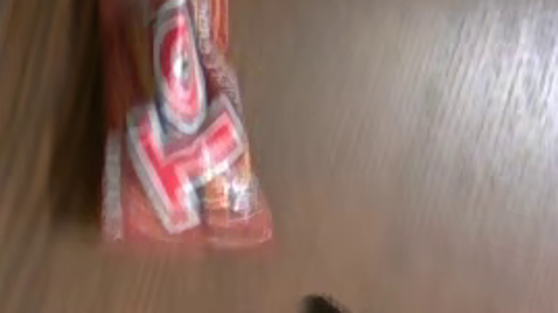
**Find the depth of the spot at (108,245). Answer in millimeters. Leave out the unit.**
205

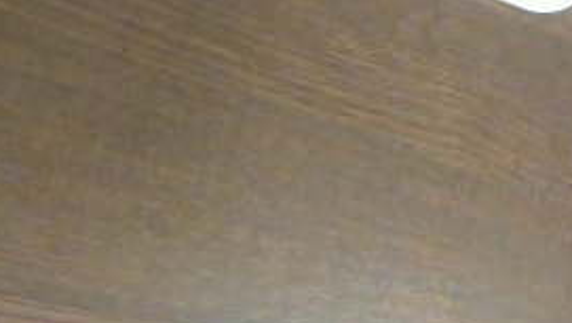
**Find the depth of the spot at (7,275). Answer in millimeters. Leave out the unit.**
352

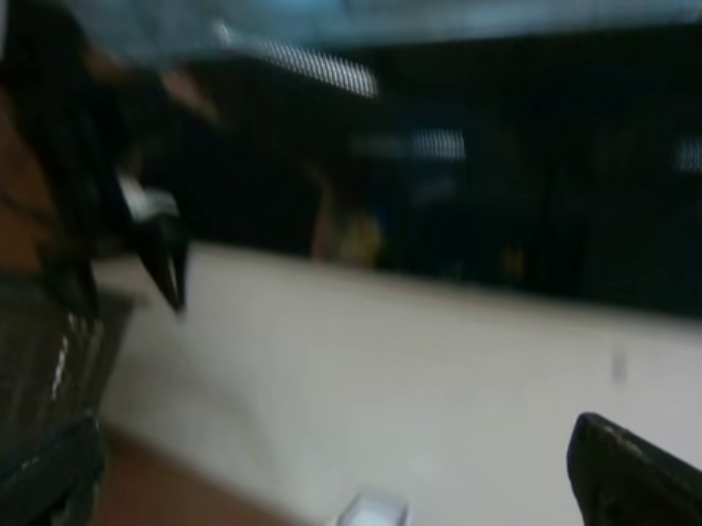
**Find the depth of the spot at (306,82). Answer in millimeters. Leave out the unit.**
777

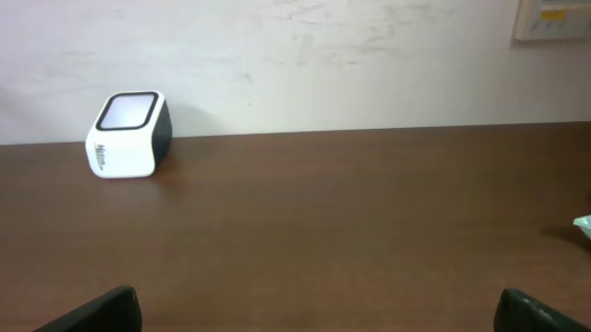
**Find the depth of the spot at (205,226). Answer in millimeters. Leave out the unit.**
412

